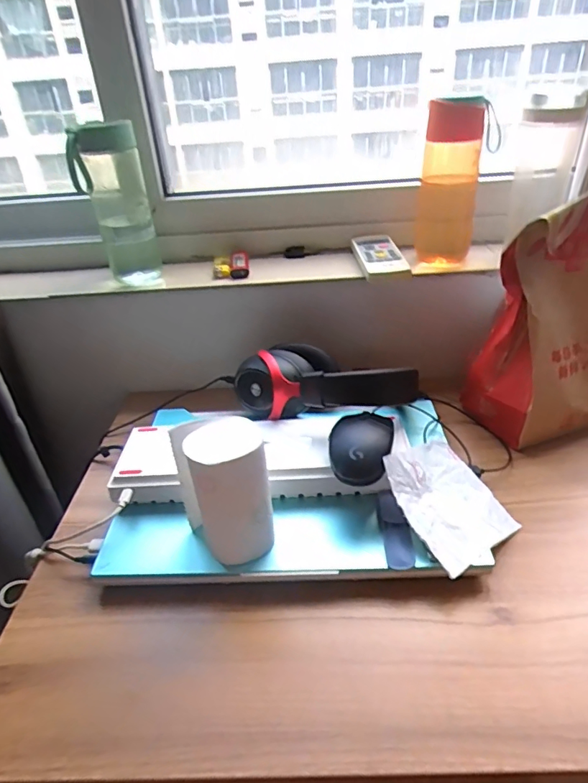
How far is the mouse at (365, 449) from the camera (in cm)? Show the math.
Opposite edges: (363, 412), (363, 486)
Real size parallel to the image plane ≈ 7.3 cm
Apparent size = 486 - 412 = 74 px
Focal length ≈ 490 px
Depth = focal length × real size / apparent size = 490 × 7.3 / 74 = 48.3 cm
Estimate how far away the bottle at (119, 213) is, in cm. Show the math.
Opposite edges: (94, 121), (130, 286)
Real size parallel to the image plane ≈ 22.1 cm
Apparent size = √((130 - 94)² + (286 - 121)²) = 169 px
Depth = focal length × real size / apparent size = 490 × 22.1 / 169 = 64.1 cm
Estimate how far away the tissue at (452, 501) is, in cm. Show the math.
Opposite edges: (404, 448), (492, 565)
Real size parallel to the image plane ≈ 14.0 cm
Apparent size = √((492 - 404)² + (565 - 448)²) = 146 px
Depth = focal length × real size / apparent size = 490 × 14.0 / 146 = 47.0 cm
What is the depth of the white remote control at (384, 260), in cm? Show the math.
Opposite edges: (351, 239), (410, 274)
Real size parallel to the image plane ≈ 9.1 cm
Apparent size = √((410 - 351)² + (274 - 239)²) = 69 px
Depth = focal length × real size / apparent size = 490 × 9.1 / 69 = 64.6 cm
